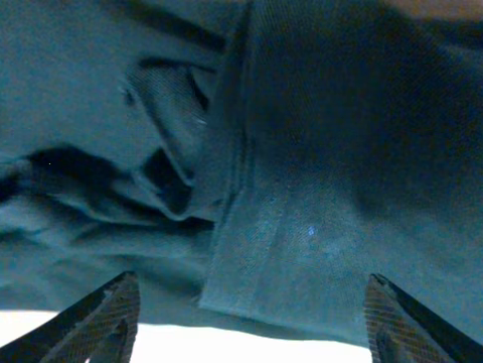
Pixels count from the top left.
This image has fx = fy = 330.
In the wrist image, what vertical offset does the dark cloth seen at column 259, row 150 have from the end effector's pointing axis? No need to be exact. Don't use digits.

Twenty-eight millimetres up

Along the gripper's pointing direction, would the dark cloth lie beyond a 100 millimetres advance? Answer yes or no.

No

